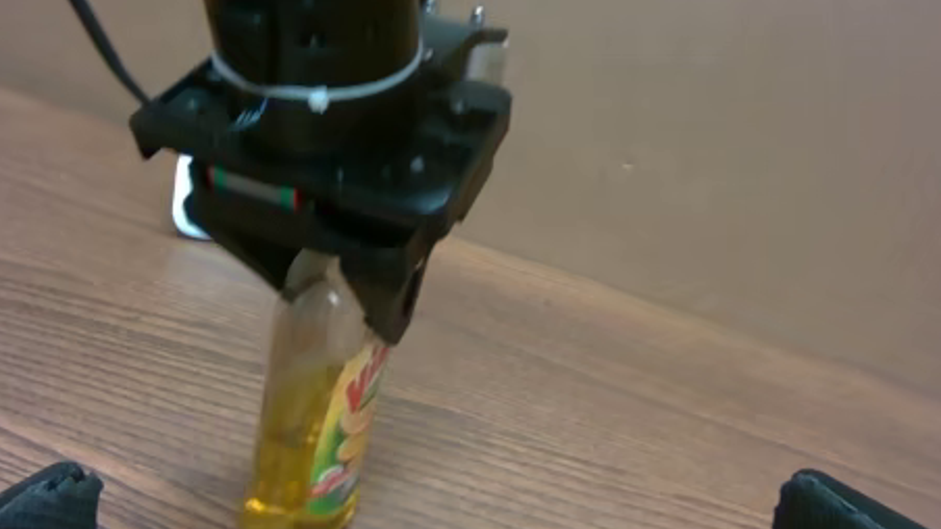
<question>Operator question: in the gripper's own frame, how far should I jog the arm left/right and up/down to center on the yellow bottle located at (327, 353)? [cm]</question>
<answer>left: 4.6cm and down: 6.2cm</answer>
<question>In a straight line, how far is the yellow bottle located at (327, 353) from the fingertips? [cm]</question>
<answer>15.5cm</answer>
